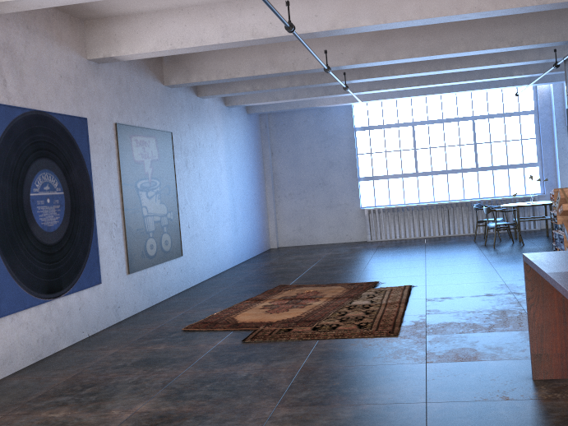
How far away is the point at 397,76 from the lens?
13.4m

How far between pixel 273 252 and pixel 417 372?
12055 millimetres

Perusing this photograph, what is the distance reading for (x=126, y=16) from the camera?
9.29 meters

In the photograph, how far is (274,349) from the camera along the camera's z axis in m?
7.36

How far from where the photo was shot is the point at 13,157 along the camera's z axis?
7.57m

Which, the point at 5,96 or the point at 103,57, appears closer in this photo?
the point at 5,96

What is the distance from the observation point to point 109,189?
9.82m

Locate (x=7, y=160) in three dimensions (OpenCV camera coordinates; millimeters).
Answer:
(-2814, -533, 7465)

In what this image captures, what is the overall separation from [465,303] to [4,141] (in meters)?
5.59

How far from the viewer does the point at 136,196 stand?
1065cm

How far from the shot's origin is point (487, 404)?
506 centimetres

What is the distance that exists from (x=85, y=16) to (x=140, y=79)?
2058 mm

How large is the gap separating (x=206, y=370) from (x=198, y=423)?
5.02 feet

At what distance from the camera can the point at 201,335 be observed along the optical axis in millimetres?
8410

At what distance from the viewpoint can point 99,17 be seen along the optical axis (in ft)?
30.5

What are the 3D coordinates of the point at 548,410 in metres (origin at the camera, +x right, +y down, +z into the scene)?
(1.75, 1.31, 4.81)

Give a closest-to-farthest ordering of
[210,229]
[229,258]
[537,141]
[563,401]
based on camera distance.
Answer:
[563,401] → [210,229] → [229,258] → [537,141]

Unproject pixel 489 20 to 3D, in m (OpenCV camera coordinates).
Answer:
(3.18, -2.97, 11.14)

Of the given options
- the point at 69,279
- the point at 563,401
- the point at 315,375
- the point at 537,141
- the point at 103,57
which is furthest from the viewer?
the point at 537,141

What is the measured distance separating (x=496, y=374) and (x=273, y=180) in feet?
45.9

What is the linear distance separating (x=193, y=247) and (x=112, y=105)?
12.3 feet

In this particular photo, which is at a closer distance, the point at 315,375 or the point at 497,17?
the point at 315,375

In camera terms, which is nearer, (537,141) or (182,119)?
(182,119)
